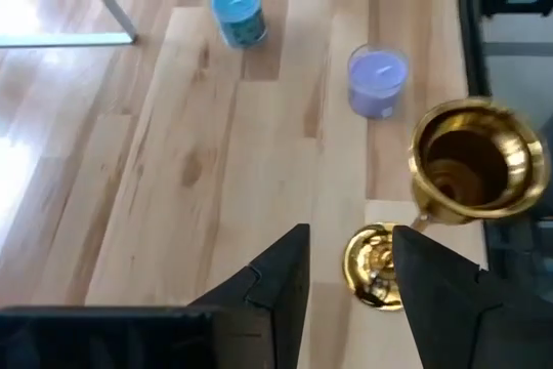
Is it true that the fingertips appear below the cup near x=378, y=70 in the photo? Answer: Yes.
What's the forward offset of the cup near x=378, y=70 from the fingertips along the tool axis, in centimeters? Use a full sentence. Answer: To be level with the cup near x=378, y=70, the gripper must still advance 20.9 centimetres.
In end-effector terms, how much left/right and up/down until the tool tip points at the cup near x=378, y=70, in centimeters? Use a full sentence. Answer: To aim the arm at the cup near x=378, y=70, jog it 3.9 centimetres to the right and 5.3 centimetres up.
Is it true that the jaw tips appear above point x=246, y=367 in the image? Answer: Yes.
